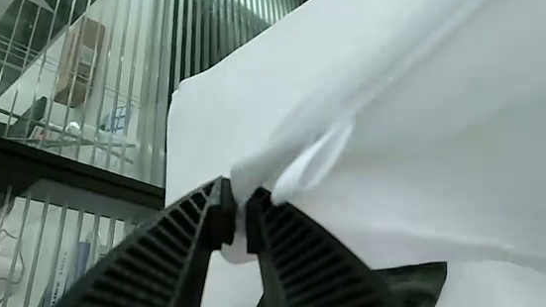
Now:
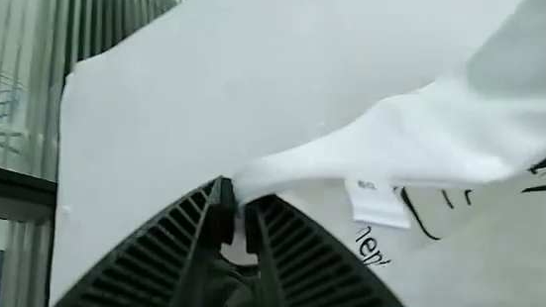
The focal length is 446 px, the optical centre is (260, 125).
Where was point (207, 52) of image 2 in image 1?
[303, 67]
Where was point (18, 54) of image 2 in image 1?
[131, 75]
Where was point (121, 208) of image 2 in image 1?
hidden
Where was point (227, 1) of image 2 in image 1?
[321, 18]
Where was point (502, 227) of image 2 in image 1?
out of view
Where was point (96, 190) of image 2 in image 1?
hidden
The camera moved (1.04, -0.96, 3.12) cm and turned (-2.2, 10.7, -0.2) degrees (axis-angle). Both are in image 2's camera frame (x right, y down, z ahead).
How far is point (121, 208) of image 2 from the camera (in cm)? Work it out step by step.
Match in image 1: hidden, so can't triangulate
Estimated depth ≈ 50.8 cm
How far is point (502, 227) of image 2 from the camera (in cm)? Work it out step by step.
Match in image 1: out of view, so can't triangulate
Estimated depth ≈ 30.1 cm
